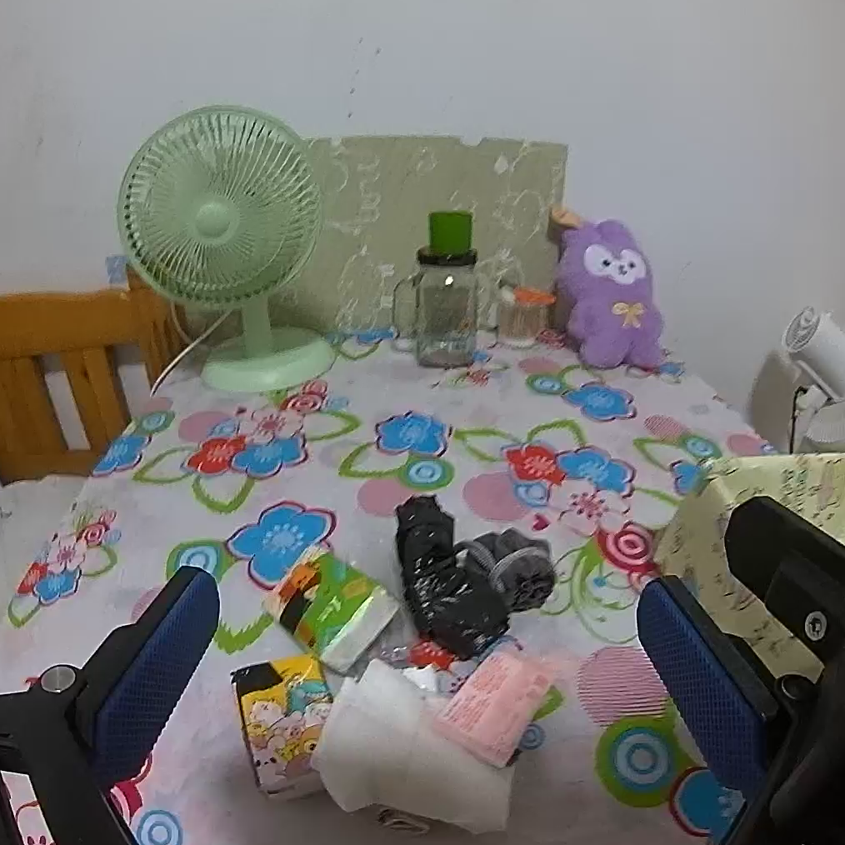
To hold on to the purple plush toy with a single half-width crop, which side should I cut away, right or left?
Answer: Left.
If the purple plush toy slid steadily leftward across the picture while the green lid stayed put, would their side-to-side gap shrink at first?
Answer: Yes.
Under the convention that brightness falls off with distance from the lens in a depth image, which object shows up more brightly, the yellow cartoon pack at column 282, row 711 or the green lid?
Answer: The yellow cartoon pack.
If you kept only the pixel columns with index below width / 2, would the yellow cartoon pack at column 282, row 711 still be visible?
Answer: Yes.
